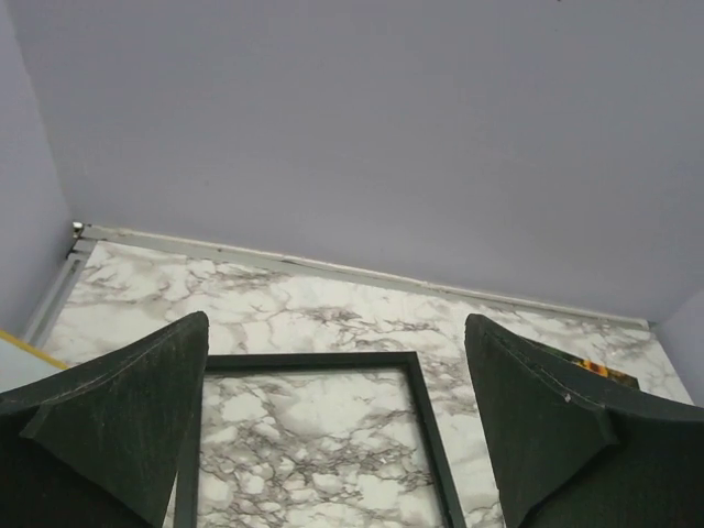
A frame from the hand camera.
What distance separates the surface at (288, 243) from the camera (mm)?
roughly 755 mm
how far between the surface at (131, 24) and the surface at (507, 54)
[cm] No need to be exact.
roughly 44 cm
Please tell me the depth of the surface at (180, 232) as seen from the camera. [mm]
roughly 730 mm
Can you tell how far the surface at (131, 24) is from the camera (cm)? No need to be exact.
roughly 49 cm
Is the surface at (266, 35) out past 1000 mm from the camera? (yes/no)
no
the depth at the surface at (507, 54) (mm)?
roughly 506 mm
